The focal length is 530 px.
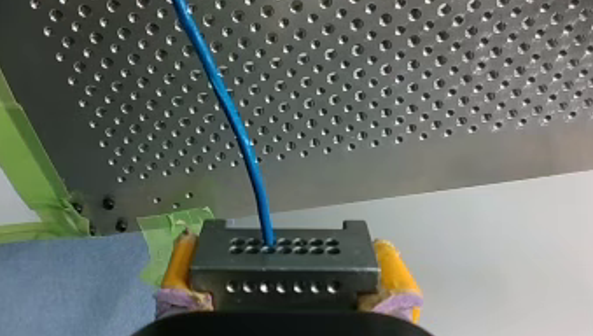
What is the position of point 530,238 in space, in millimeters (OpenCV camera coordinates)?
(272, 83, 623)

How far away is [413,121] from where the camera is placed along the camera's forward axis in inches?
16.41

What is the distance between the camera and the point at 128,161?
0.43 meters

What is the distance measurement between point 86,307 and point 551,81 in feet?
1.78

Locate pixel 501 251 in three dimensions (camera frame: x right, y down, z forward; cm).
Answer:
(24.3, 9.9, 63.5)

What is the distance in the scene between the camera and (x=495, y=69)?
0.39m

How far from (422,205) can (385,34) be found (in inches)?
10.18

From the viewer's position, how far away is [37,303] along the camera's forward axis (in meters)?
0.60

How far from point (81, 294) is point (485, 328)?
1.819 feet

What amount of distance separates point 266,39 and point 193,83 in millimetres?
64

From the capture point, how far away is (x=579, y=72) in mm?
397

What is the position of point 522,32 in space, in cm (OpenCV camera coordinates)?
(15.6, -9.3, 37.2)

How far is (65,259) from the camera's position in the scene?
0.61 metres

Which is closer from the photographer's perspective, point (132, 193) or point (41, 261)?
point (132, 193)

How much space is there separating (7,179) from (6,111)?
0.07 m

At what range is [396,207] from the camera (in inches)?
22.68

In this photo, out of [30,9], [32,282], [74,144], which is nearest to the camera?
[30,9]

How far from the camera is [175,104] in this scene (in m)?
0.40

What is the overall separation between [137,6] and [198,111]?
9.2 cm

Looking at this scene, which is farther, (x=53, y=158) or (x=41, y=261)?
(x=41, y=261)

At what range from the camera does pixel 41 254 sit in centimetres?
59.9

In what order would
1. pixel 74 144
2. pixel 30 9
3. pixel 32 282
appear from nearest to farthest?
pixel 30 9
pixel 74 144
pixel 32 282
